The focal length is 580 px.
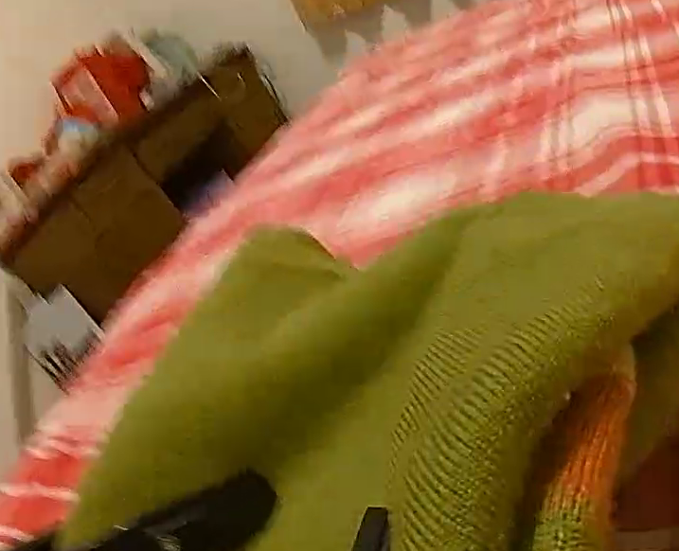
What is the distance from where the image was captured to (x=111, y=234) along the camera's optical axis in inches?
64.33

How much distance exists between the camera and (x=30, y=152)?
2002 millimetres

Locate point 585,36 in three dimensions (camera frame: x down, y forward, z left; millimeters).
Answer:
(-258, 528, -237)

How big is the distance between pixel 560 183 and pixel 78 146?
181.7 cm

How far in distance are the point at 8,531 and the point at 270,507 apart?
1.108 ft

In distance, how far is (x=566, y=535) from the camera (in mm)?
78

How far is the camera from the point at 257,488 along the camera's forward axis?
175 millimetres

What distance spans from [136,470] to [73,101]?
88.31 inches

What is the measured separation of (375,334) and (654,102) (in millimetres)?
268

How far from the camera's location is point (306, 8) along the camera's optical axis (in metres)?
2.043

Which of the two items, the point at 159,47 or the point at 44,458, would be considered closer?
the point at 44,458

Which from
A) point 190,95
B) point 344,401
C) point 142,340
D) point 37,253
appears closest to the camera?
point 344,401

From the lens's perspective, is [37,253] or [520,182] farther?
[37,253]

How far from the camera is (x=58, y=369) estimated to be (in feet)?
6.014

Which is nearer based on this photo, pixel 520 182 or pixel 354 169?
pixel 520 182

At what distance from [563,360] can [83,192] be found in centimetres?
170.9

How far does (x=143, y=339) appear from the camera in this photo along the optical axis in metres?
0.499

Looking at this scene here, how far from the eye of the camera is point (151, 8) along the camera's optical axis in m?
2.303

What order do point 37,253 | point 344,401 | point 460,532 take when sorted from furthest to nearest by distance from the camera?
1. point 37,253
2. point 344,401
3. point 460,532

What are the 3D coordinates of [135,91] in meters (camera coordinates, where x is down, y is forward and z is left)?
(-0.748, 2.156, 0.833)

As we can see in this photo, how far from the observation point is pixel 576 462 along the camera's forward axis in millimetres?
87

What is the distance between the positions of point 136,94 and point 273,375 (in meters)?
2.259

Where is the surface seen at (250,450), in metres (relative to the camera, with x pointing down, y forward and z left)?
(0.056, 0.184, 0.031)
